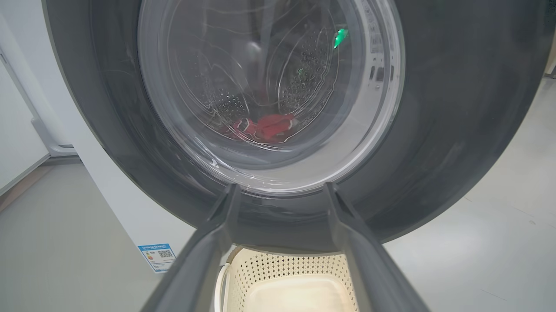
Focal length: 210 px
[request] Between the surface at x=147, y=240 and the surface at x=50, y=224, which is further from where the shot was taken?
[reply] the surface at x=50, y=224
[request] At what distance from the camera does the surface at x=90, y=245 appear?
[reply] 580mm
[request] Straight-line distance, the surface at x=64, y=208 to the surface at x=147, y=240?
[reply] 534mm
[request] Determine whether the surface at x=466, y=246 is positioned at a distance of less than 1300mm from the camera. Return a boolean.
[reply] true
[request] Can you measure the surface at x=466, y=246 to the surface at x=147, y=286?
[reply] 838mm
